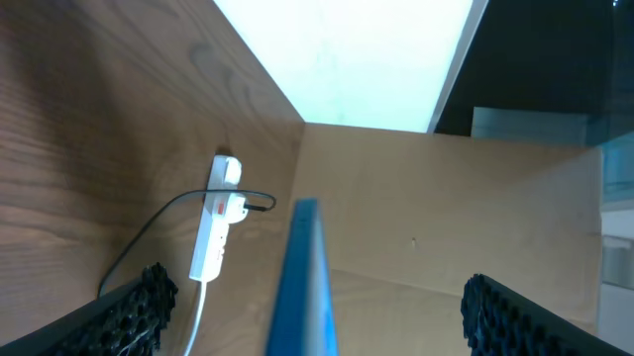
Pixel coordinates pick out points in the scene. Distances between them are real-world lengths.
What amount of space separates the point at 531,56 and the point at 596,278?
50.6 centimetres

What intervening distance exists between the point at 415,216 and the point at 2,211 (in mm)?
772

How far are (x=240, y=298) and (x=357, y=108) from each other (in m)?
0.522

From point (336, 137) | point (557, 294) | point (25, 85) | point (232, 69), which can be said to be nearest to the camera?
point (25, 85)

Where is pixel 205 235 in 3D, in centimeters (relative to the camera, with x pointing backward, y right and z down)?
(-51.5, -18.3, 9.2)

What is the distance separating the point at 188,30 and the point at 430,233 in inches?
27.19

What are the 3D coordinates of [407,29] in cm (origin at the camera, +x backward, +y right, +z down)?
(-46.6, 12.8, -21.8)

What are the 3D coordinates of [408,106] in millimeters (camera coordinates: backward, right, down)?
(-733, 202, -165)

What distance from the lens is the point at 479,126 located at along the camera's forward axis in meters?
0.852

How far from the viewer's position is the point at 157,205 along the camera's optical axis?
0.420 m

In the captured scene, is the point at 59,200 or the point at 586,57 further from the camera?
the point at 586,57

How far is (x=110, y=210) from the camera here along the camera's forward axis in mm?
351

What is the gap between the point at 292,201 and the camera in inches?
37.14

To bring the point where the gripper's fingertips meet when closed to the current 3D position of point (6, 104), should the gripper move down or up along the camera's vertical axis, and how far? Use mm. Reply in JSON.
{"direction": "up", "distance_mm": 91}

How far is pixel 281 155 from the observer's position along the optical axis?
84.4 centimetres

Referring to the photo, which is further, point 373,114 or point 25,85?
point 373,114

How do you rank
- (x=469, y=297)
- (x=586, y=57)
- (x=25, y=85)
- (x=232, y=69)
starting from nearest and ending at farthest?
1. (x=469, y=297)
2. (x=25, y=85)
3. (x=232, y=69)
4. (x=586, y=57)

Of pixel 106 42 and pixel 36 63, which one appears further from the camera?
pixel 106 42

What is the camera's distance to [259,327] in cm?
85.2

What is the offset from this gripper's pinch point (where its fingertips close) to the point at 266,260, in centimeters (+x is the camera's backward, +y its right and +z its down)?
(-75.2, -13.8, 18.3)

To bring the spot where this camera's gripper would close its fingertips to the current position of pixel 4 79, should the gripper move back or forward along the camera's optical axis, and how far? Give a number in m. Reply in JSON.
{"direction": "forward", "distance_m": 0.147}

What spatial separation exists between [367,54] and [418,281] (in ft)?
1.840

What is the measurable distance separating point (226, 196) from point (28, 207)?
0.258 metres

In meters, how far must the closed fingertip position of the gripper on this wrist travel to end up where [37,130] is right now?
0.303

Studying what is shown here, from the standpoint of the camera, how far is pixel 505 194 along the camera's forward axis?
0.786m

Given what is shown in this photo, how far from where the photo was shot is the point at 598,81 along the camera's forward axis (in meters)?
0.725

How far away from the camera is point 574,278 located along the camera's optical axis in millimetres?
715
